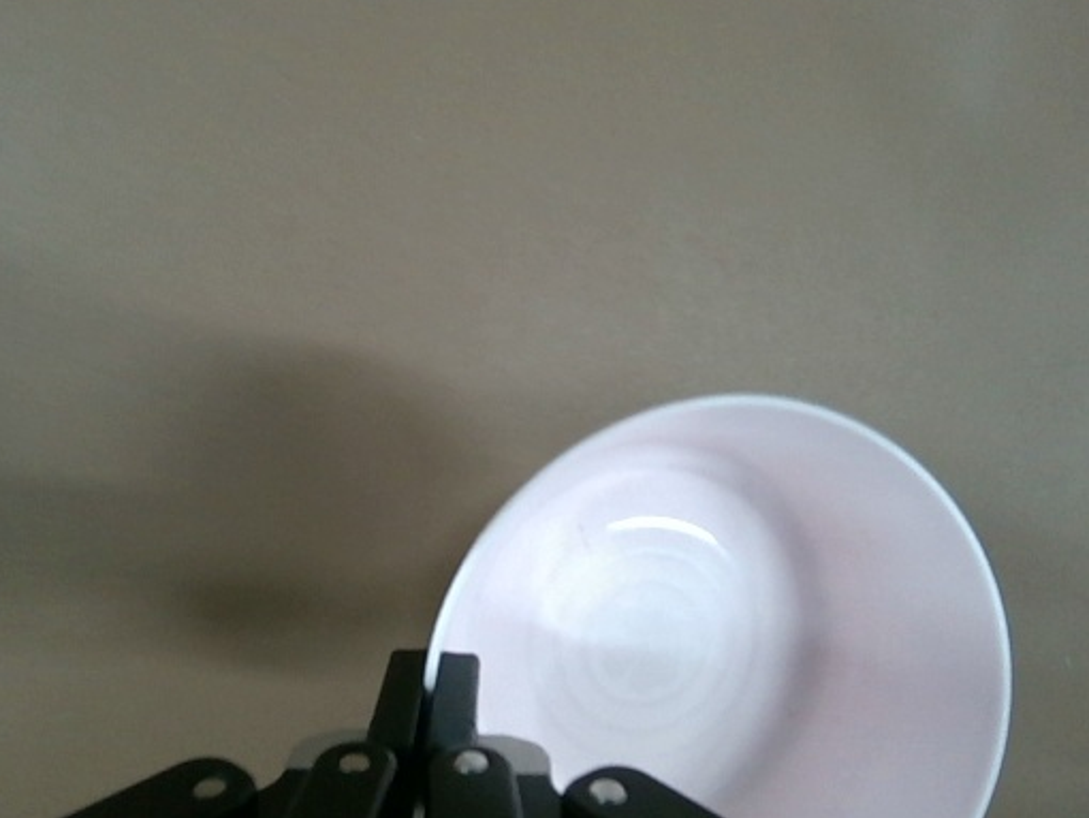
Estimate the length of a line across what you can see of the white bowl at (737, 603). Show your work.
Physical size ≈ 11.1 cm
Edges: (495, 519), (1005, 720)
Size in pixels = √((1005 - 495)² + (720 - 519)²) = 548 px
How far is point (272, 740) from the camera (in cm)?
31.4
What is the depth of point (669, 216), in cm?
32.5
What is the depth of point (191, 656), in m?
0.303
